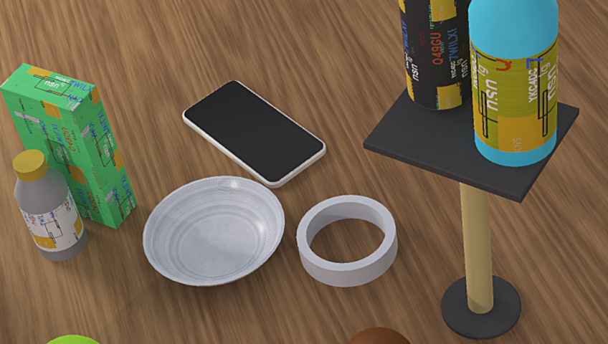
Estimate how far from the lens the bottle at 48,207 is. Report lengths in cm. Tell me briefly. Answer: That's 118.0 cm.
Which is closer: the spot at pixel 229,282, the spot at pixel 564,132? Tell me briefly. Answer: Should be the spot at pixel 564,132.
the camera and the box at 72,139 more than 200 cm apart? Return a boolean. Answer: False
